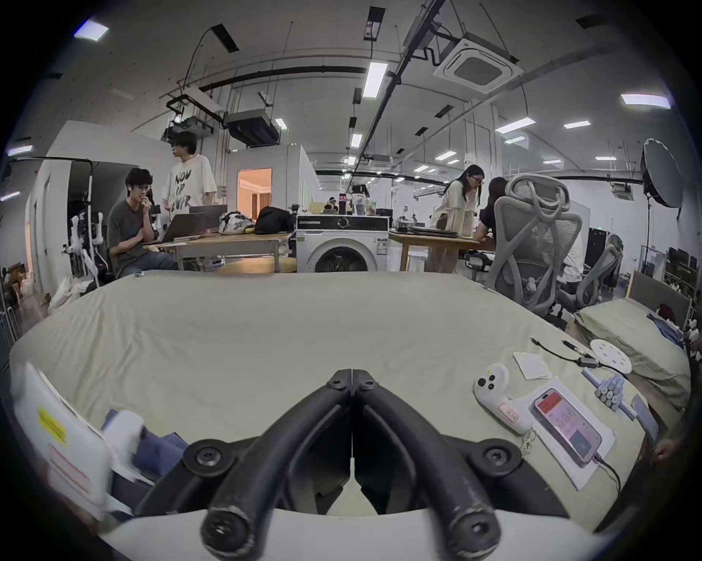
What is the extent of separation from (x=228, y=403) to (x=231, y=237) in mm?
1039

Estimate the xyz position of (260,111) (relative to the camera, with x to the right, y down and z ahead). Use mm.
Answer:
(-2136, -3998, 3540)

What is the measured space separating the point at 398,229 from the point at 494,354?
1.13m

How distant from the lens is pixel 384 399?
77mm

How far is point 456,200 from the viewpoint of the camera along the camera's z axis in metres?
1.74

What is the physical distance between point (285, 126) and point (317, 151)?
1617mm

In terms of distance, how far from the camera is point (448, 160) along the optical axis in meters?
6.19

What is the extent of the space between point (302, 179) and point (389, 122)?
397.5cm

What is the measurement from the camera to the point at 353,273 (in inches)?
39.47

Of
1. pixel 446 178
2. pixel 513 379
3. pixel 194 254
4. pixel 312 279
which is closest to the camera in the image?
pixel 513 379

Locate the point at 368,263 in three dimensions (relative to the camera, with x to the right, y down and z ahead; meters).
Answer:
(0.114, -0.110, 1.345)

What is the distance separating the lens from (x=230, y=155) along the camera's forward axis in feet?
15.71

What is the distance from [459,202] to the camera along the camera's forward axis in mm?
1740

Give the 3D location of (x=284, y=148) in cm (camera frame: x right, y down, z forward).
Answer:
(-192.7, -384.4, 507.8)

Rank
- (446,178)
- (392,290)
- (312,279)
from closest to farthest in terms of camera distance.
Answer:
(392,290)
(312,279)
(446,178)

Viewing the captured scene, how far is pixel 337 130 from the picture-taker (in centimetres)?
625.2

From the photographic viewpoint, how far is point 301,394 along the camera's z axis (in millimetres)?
279

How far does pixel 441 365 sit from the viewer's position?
0.35 meters

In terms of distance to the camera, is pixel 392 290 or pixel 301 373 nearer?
pixel 301 373

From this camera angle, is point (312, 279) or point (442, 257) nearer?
point (312, 279)

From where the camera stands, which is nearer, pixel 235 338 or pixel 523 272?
pixel 235 338

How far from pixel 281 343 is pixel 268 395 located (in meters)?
0.14

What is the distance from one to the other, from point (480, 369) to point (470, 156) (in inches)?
277.84
